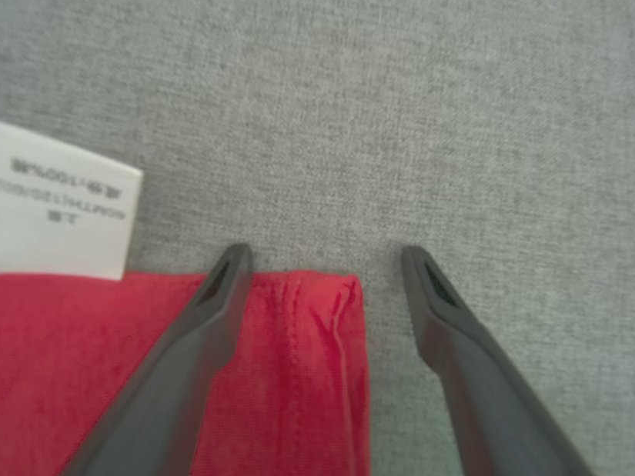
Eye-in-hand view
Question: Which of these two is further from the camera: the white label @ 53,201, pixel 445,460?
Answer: pixel 445,460

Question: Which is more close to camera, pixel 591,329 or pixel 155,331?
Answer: pixel 155,331

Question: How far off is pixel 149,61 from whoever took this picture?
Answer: 90mm

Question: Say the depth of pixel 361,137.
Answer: 99mm

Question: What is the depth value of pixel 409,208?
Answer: 99mm

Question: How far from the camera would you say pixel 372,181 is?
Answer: 98mm

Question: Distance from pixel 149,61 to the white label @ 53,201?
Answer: 42mm

